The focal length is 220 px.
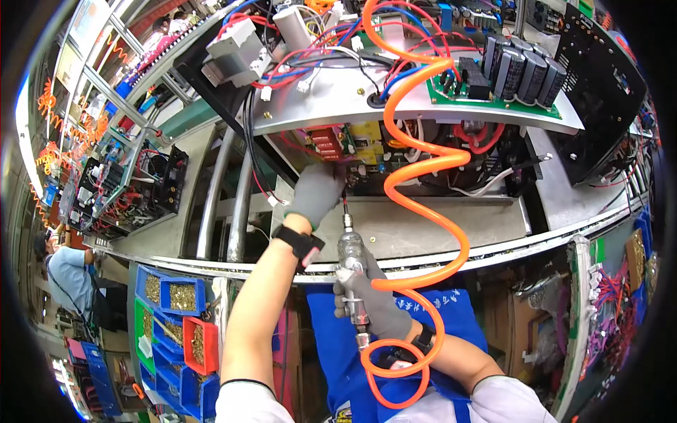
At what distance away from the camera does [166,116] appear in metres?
1.112

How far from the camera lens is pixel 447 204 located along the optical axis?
1.394ft

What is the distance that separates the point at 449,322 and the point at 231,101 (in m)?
0.597

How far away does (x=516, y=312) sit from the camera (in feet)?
1.737

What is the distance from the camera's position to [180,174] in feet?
2.246

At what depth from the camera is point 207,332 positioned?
0.361 meters

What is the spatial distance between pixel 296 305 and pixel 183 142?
0.895m

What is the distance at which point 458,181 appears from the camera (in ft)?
1.252

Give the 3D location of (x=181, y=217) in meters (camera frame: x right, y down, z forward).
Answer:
(-0.558, 0.055, 0.647)

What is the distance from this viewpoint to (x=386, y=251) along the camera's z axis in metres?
0.418

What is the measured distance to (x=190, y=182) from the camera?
704mm

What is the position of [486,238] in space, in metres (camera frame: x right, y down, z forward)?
(0.311, 0.073, 0.364)

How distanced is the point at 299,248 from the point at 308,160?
17.5cm

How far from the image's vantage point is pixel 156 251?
0.617m

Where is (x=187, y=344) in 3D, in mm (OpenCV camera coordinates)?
(-380, 365, 374)
